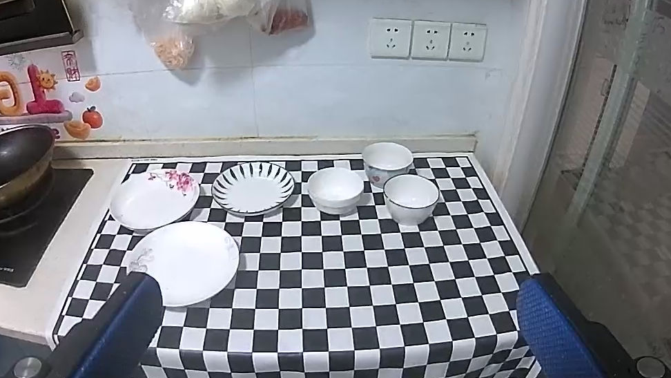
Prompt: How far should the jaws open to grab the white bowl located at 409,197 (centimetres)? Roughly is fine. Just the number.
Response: 12

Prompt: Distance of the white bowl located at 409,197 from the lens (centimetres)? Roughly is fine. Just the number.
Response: 97

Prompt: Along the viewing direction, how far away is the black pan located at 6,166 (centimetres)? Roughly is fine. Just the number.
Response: 91

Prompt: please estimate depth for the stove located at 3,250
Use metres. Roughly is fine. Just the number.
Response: 0.77

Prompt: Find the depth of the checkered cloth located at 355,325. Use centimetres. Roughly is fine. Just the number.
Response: 72

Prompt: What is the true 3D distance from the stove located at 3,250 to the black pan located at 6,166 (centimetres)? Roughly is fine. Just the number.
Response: 27

